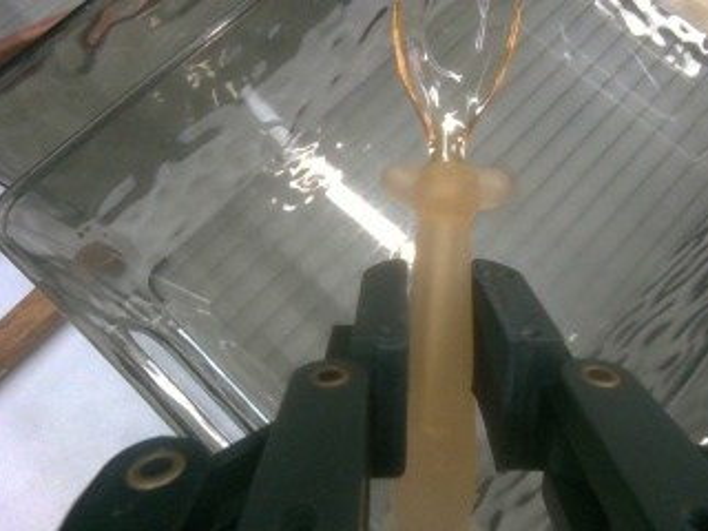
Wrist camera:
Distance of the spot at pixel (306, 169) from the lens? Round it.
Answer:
21 centimetres
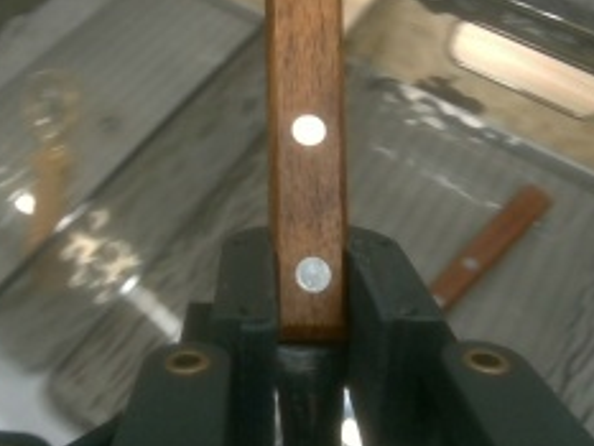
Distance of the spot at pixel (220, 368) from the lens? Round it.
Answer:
7 centimetres
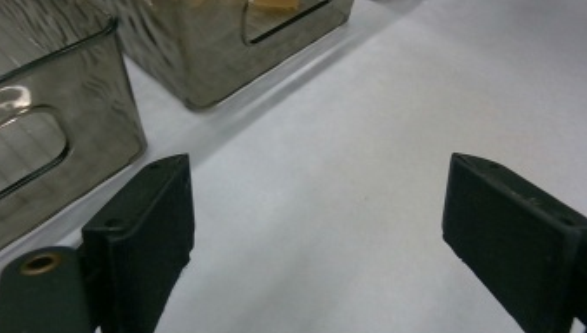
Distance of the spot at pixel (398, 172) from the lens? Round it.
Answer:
21 centimetres
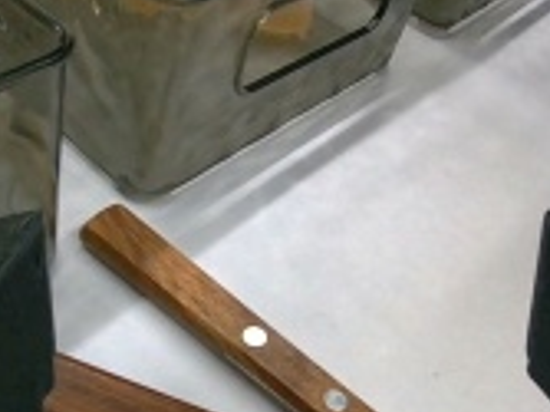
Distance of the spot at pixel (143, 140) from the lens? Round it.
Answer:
21 centimetres
